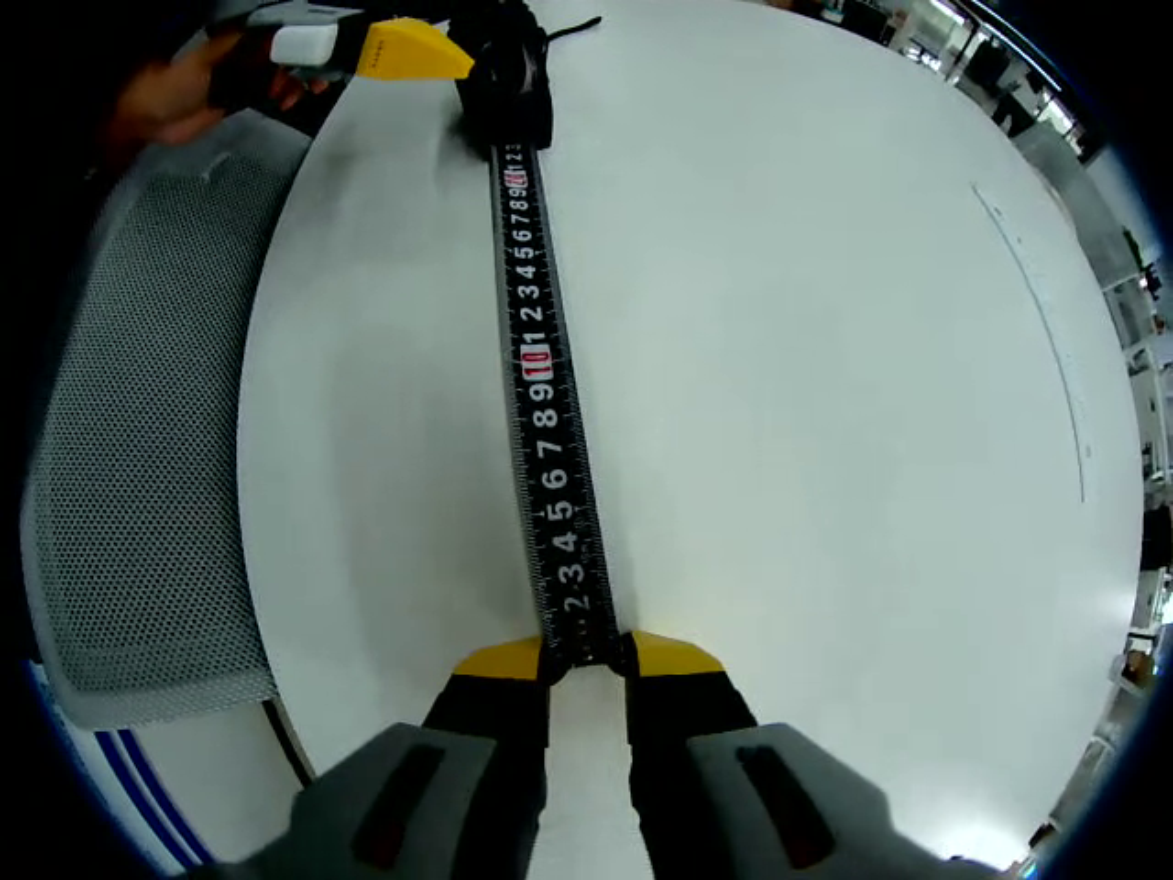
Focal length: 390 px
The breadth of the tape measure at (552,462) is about 0.022 m.
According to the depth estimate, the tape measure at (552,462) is 0.120 m from the camera.
